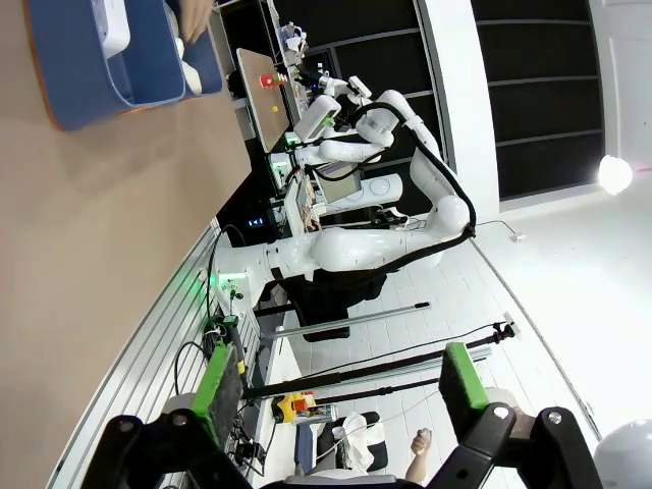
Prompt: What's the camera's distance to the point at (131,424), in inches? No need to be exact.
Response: ~3 in

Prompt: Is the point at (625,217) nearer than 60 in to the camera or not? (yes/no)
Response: no

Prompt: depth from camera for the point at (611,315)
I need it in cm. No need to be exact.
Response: ~237 cm

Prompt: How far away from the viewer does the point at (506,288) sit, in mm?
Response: ~3002 mm

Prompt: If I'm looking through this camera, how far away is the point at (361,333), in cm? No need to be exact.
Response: ~319 cm

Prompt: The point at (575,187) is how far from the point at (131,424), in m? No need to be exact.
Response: ~5.36 m

